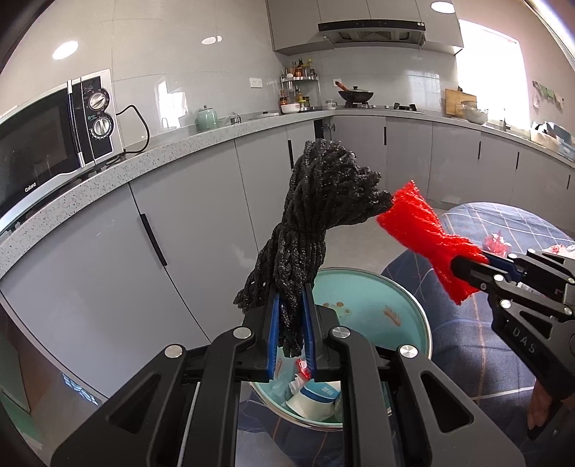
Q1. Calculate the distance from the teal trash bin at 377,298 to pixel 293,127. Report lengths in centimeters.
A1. 98.4

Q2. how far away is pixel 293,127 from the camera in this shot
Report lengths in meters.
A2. 1.033

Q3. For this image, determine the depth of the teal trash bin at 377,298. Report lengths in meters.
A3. 0.296

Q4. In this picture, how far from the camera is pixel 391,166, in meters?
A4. 1.601

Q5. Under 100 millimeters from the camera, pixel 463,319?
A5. no

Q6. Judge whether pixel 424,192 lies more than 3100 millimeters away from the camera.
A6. no

